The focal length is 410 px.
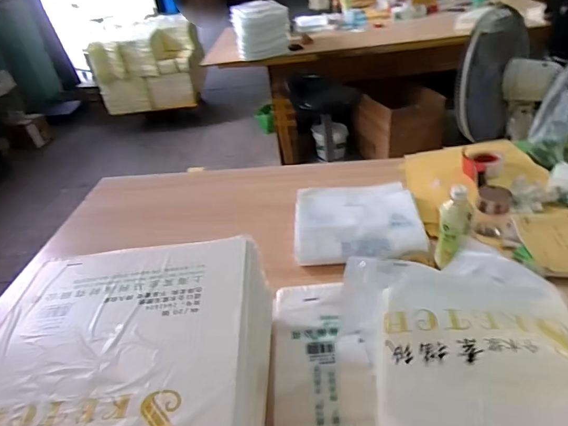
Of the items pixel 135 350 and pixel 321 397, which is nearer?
pixel 135 350

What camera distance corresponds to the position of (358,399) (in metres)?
0.68

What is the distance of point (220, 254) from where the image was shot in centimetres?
71.1

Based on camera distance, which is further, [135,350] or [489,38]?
[489,38]

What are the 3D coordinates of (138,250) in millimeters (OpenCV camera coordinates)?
(-275, 70, 773)

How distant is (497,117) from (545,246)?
643 millimetres

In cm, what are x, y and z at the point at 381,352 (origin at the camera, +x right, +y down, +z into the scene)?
(13.2, 18.8, 55.3)

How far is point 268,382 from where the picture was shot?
2.226 feet

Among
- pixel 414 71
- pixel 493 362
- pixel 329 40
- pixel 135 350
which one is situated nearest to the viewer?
pixel 493 362

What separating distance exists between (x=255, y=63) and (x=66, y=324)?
2254mm

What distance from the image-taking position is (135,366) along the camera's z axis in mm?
548

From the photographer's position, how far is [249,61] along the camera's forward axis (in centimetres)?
254.6

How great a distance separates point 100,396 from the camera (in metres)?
0.52

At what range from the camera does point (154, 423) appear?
1.584ft

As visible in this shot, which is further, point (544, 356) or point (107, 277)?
point (107, 277)

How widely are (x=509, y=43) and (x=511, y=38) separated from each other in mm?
15

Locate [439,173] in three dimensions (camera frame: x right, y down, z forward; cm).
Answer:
(44.5, -11.3, 116.7)

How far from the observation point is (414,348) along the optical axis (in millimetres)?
534

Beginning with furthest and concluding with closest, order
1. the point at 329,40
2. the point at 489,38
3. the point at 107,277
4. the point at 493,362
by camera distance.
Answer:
the point at 329,40, the point at 489,38, the point at 107,277, the point at 493,362

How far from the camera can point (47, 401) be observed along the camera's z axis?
529 mm

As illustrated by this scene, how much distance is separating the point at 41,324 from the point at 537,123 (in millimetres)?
1283

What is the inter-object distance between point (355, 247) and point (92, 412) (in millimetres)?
632

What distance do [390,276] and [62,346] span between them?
0.50m
